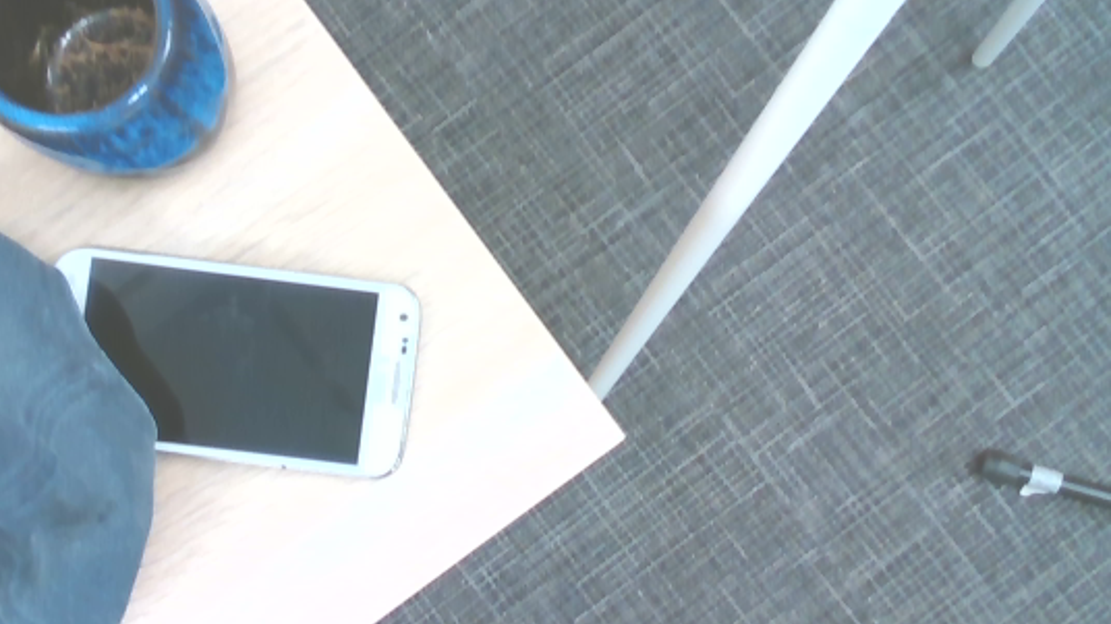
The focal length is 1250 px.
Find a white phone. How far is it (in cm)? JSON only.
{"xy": [251, 357], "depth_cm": 42.8}
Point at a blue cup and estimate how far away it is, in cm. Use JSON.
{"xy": [86, 36], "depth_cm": 40.4}
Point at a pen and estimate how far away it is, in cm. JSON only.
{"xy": [1039, 481], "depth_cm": 110.7}
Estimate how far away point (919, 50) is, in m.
1.145
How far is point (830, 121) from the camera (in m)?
1.142
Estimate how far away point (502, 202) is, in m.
1.147
